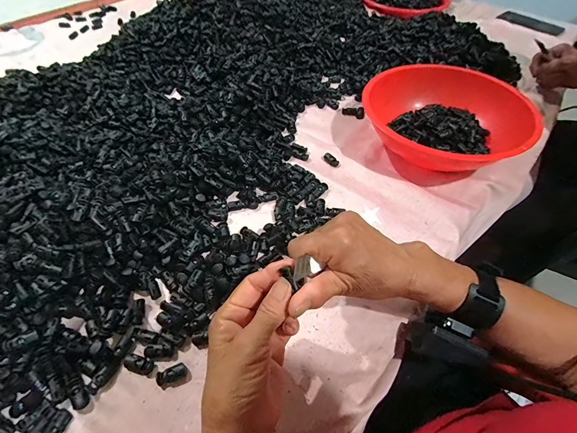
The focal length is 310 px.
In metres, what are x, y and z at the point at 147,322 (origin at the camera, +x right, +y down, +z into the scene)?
(-0.155, 0.117, 0.338)

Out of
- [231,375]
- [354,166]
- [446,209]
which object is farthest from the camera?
[354,166]

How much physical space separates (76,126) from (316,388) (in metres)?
0.565

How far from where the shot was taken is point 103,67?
627 mm

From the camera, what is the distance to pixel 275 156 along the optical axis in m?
0.481

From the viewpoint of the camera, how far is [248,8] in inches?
24.50

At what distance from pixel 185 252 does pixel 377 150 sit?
0.339 meters

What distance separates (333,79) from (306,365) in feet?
1.807

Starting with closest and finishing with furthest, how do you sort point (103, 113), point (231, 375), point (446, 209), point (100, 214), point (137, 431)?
point (231, 375) < point (137, 431) < point (100, 214) < point (446, 209) < point (103, 113)

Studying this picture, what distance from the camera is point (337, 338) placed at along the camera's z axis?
32.8 centimetres

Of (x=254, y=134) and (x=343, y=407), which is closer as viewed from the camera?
(x=343, y=407)

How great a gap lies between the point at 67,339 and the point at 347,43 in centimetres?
74.6

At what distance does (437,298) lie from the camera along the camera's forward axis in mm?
276

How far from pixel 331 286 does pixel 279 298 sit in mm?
45

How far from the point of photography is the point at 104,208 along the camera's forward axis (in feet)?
1.186

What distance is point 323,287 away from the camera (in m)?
0.253

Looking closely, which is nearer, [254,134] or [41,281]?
[41,281]

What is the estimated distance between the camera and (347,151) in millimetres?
511

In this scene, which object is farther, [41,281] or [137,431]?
[41,281]

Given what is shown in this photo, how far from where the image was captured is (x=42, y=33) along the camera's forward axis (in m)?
0.748

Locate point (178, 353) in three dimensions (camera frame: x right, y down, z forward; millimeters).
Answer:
(-113, 140, 315)

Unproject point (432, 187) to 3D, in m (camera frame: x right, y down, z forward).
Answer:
(0.215, -0.044, 0.459)

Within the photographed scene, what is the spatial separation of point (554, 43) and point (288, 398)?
3.255 feet
